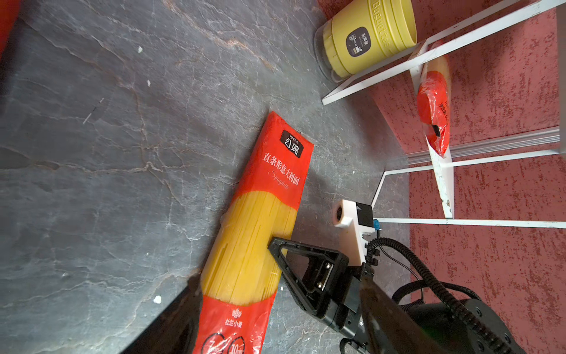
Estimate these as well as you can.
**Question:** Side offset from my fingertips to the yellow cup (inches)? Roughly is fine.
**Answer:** Right: 6 in

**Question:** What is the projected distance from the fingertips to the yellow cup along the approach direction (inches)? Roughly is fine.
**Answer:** 13 in

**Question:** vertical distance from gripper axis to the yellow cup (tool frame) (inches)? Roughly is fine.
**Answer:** Up: 6 in

